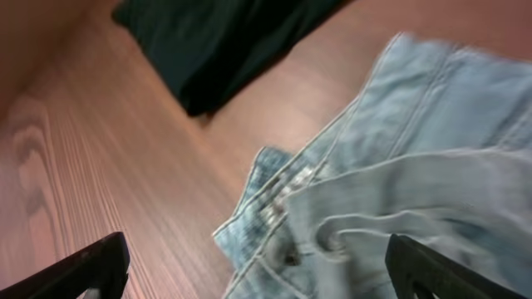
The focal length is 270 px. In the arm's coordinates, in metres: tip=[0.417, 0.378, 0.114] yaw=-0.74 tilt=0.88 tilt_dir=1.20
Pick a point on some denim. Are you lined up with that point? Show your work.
Denim: at (442, 100)
Spot straight below the gripper: (314, 250)
Error right in the image ≈ 0.084 m
Error up in the image ≈ 0.086 m
Image right, in the arm's axes = (cos(yaw), sin(yaw)) = (cos(-0.74), sin(-0.74)) = (0.738, -0.674)
Image up, in the arm's axes = (-sin(yaw), cos(yaw)) = (0.674, 0.738)
Move = error right * image right + error up * image up = 0.084 * (0.738, -0.674) + 0.086 * (0.674, 0.738) = (0.120, 0.007) m
New position = tip + move = (0.417, 0.378) + (0.120, 0.007) = (0.537, 0.385) m
Distance to move = sqrt(0.120^2 + 0.007^2) = 0.120 m
Lined up (within 0.02 m)? 0.120 >= 0.02, so no
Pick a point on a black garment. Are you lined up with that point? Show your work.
Black garment: at (211, 41)
Spot straight below the gripper: (314, 250)
Error right in the image ≈ -0.095 m
Error up in the image ≈ 0.198 m
Image right, in the arm's axes = (cos(yaw), sin(yaw)) = (cos(-0.74), sin(-0.74)) = (0.738, -0.674)
Image up, in the arm's axes = (-sin(yaw), cos(yaw)) = (0.674, 0.738)
Move = error right * image right + error up * image up = -0.095 * (0.738, -0.674) + 0.198 * (0.674, 0.738) = (0.063, 0.210) m
New position = tip + move = (0.417, 0.378) + (0.063, 0.210) = (0.480, 0.588) m
Distance to move = sqrt(0.063^2 + 0.210^2) = 0.219 m
Lined up (within 0.02 m)? 0.219 >= 0.02, so no
